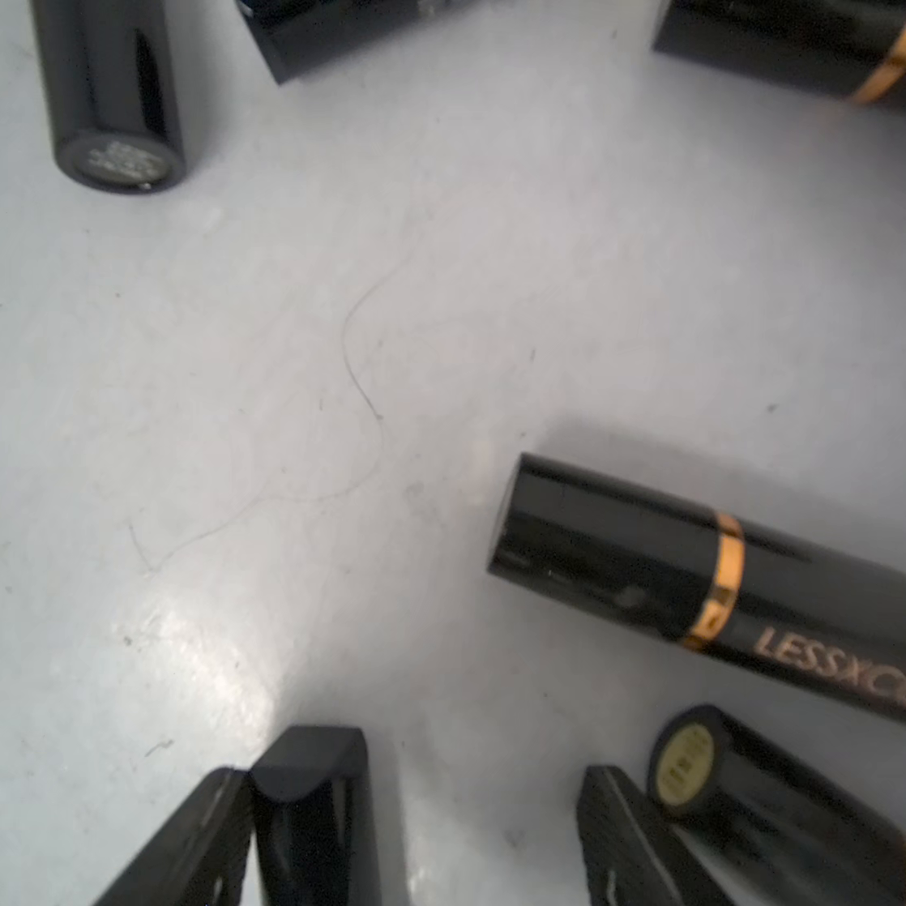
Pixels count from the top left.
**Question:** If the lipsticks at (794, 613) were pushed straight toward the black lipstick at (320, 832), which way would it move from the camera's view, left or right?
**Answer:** Left

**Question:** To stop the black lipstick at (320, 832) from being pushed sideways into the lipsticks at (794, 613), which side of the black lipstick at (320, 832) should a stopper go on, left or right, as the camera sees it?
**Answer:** Right

